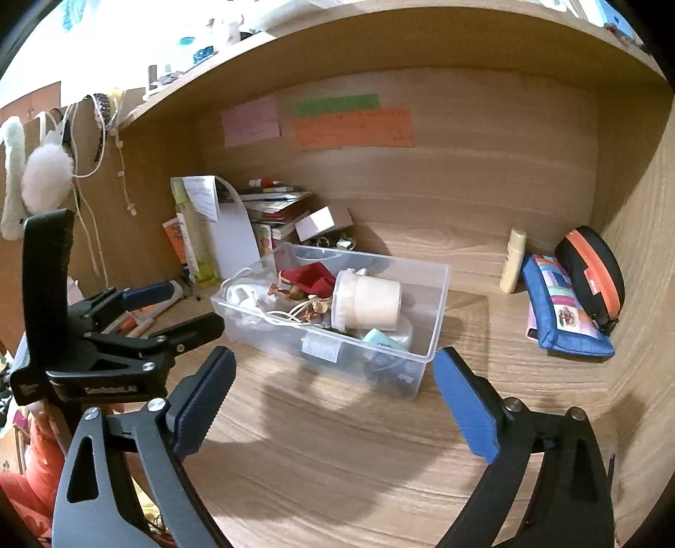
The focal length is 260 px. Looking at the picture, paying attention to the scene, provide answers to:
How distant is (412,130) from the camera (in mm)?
335

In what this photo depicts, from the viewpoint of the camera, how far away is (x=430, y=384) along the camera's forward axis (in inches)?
9.76

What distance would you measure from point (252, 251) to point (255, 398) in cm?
25.0

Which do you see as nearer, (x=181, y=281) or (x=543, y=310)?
(x=543, y=310)

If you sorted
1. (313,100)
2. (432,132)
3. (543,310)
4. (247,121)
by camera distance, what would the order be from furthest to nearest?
(247,121) > (313,100) > (432,132) > (543,310)

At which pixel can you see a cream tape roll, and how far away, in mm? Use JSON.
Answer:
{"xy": [371, 299], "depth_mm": 253}

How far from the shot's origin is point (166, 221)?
1.501 feet

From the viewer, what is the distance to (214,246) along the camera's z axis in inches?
18.41

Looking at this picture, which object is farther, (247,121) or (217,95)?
(247,121)

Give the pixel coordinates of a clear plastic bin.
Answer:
(439, 295)

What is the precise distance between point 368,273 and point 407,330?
3.71 inches

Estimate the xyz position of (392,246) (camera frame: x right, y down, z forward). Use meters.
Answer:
(0.103, -0.062, 0.452)

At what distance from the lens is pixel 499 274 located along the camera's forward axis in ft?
1.27

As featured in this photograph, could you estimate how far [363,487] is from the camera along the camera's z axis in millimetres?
166

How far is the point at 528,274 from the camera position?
30.1 centimetres

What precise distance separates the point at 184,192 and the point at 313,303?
1.054ft

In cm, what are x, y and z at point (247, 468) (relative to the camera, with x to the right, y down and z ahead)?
(-7.9, 17.1, 18.5)

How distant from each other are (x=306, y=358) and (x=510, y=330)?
0.876 feet

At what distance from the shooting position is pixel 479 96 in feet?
0.85
